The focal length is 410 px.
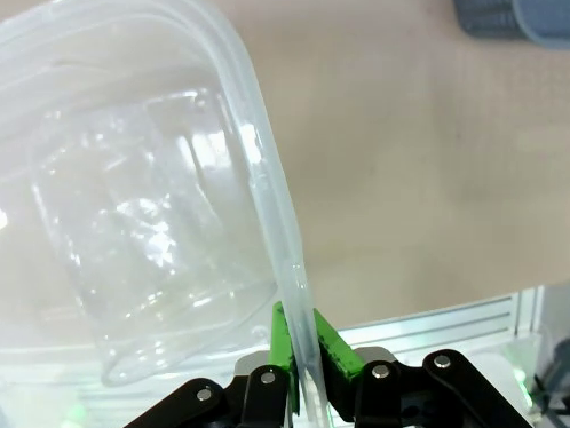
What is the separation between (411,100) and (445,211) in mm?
109

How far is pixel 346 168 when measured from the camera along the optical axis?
35.9 centimetres

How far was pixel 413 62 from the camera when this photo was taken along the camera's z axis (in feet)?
1.073

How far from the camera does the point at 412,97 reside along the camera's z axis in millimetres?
337

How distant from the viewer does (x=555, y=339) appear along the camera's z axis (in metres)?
1.498

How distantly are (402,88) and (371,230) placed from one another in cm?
13.1

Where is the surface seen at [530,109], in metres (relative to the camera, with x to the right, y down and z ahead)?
(0.229, -0.101, 0.334)

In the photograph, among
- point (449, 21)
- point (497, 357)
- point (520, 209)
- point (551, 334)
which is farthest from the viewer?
point (551, 334)

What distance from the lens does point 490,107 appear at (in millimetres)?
336

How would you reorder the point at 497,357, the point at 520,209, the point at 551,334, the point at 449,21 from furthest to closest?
1. the point at 551,334
2. the point at 497,357
3. the point at 520,209
4. the point at 449,21

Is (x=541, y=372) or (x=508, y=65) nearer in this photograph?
(x=508, y=65)

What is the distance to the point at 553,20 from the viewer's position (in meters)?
0.300

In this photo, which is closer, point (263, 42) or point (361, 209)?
point (263, 42)

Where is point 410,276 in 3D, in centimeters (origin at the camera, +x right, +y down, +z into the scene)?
(12.3, 6.1, 39.2)

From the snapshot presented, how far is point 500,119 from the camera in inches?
13.36

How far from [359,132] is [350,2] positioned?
0.112 m

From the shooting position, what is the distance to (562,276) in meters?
0.392

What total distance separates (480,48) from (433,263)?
209 millimetres

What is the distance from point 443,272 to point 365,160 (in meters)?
0.141

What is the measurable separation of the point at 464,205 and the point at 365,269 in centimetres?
11.3

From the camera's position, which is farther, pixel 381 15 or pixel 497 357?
pixel 497 357

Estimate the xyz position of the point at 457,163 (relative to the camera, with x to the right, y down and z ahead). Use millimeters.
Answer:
(156, -47, 354)

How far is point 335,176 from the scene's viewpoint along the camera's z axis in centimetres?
36.2
